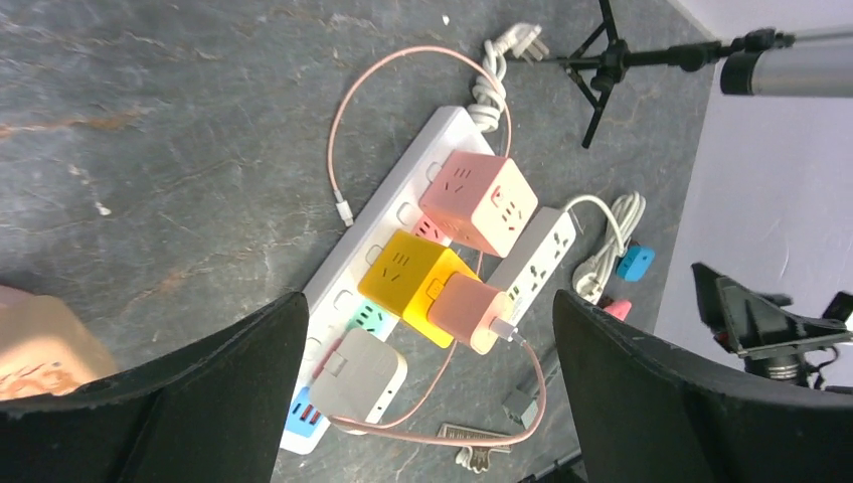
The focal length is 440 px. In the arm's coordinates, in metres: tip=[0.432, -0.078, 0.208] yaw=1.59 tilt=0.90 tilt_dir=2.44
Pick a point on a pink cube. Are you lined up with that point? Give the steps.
Pink cube: pixel (478, 200)
Where the gripper would land if it went straight down: (244, 216)
Gap right in the picture ≈ 0.137 m
Gap up in the picture ≈ 0.005 m
Picture right, in the arm's axes = (cos(yaw), sin(yaw)) = (cos(1.59), sin(1.59)) = (-0.019, 1.000)
Picture up, in the arm's axes = (-sin(yaw), cos(yaw)) = (-1.000, -0.019)
Move = gap right * picture right + gap up * picture up = 0.137 * (-0.019, 1.000) + 0.005 * (-1.000, -0.019) = (-0.008, 0.137) m
Target = tip + move = (0.432, -0.078) + (-0.008, 0.137) = (0.424, 0.059) m
Length of the move = sqrt((-0.008)^2 + 0.137^2) = 0.137 m
Lined up (within 0.02 m)? 0.137 >= 0.02, so no
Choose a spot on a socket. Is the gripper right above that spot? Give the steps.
Socket: pixel (519, 277)
Where the gripper would land if it went straight down: (244, 216)
Gap right in the picture ≈ 0.265 m
Gap up in the picture ≈ -0.097 m
Picture right, in the arm's axes = (cos(yaw), sin(yaw)) = (cos(1.59), sin(1.59)) = (-0.019, 1.000)
Picture up, in the arm's axes = (-sin(yaw), cos(yaw)) = (-1.000, -0.019)
Move = gap right * picture right + gap up * picture up = 0.265 * (-0.019, 1.000) + (-0.097) * (-1.000, -0.019) = (0.092, 0.267) m
Target = tip + move = (0.432, -0.078) + (0.092, 0.267) = (0.524, 0.189) m
Length of the move = sqrt(0.092^2 + 0.267^2) = 0.282 m
Lined up (within 0.02 m)? 0.282 >= 0.02, so no
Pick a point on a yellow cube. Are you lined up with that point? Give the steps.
Yellow cube: pixel (415, 264)
Where the gripper would land if it went straight down: (244, 216)
Gap right in the picture ≈ 0.092 m
Gap up in the picture ≈ -0.037 m
Picture right, in the arm's axes = (cos(yaw), sin(yaw)) = (cos(1.59), sin(1.59)) = (-0.019, 1.000)
Picture up, in the arm's axes = (-sin(yaw), cos(yaw)) = (-1.000, -0.019)
Move = gap right * picture right + gap up * picture up = 0.092 * (-0.019, 1.000) + (-0.037) * (-1.000, -0.019) = (0.035, 0.093) m
Target = tip + move = (0.432, -0.078) + (0.035, 0.093) = (0.467, 0.015) m
Length of the move = sqrt(0.035^2 + 0.093^2) = 0.099 m
Lined up (within 0.02 m)? 0.099 >= 0.02, so no
